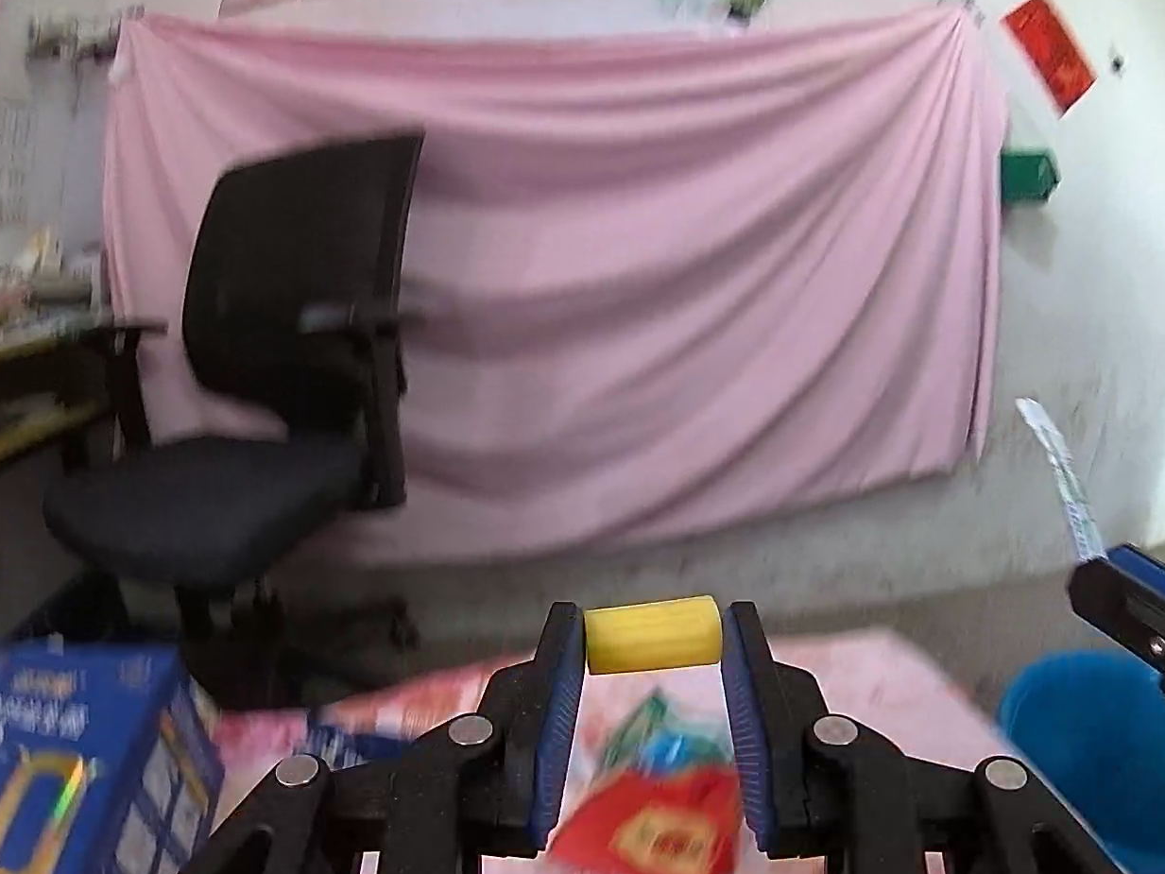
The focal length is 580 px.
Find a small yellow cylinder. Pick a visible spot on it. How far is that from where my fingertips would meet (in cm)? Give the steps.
Where the fingertips would meet: at (644, 624), depth ≈ 13.1 cm
Small yellow cylinder: at (651, 635), depth ≈ 11.2 cm
Ahead = object depth − fingertip depth = 11.2 − 13.1 = -1.9 cm
Right of the fingertips ≈ 0.1 cm
Down from the fingertips ≈ -0.2 cm
Total distance = √(ahead² + right² + down²) = √((-1.9)² + 0.1² + (-0.2)²) = 1.9 cm
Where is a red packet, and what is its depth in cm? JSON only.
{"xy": [651, 824], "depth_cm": 19.2}
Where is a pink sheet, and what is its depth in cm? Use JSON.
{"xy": [644, 262], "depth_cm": 93.6}
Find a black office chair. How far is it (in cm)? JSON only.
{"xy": [270, 397], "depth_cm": 79.0}
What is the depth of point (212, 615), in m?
0.974
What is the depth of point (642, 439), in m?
1.035
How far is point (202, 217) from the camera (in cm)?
71.2
